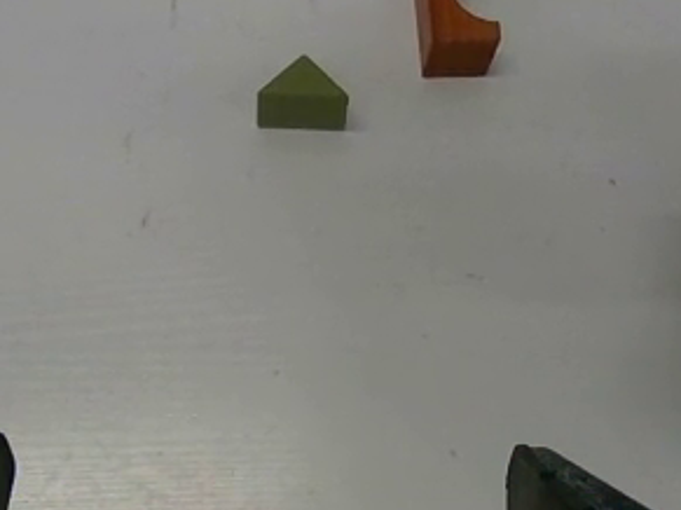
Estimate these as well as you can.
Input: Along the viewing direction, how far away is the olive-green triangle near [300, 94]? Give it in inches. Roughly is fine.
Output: Approximately 15 inches.
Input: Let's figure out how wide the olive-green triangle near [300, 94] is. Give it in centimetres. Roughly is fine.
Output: Approximately 4 centimetres.
